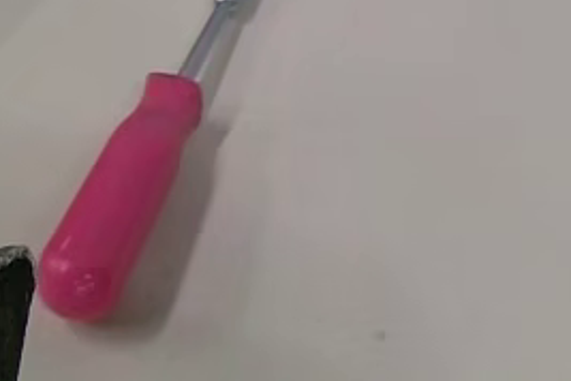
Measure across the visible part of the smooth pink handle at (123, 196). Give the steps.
True size ≈ 2.0 cm
Opposite edges: (87, 179), (156, 212)
Size in pixels = √((156 − 87)² + (212 − 179)²) = 76 px
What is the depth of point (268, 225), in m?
0.226
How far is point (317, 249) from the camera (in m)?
0.221
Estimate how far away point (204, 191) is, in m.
0.232
